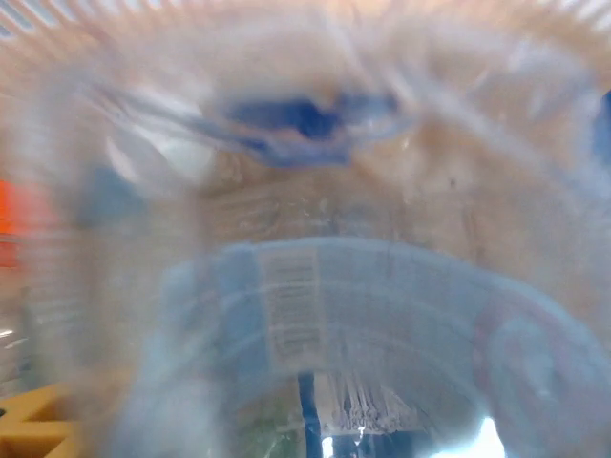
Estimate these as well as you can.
<question>From this vantage point, how far off is the spot at pixel column 208, row 41, in cm? Just the number.</question>
<answer>29.3</answer>
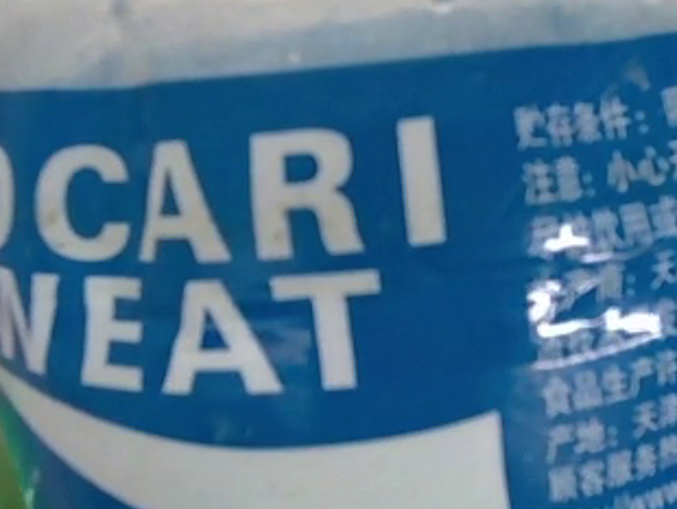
<question>From this vantage point, how far off is the spot at pixel column 204, row 46, in cm? Just the number.</question>
<answer>5.2</answer>
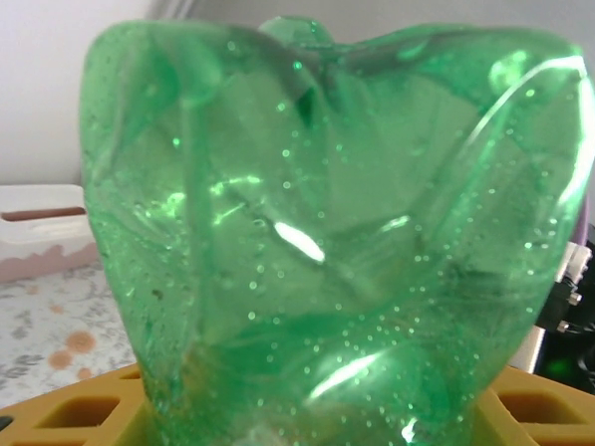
<question>From this vantage point, how far off is the spot at pixel column 6, row 40, in cm? Just the number.</question>
<answer>55.2</answer>
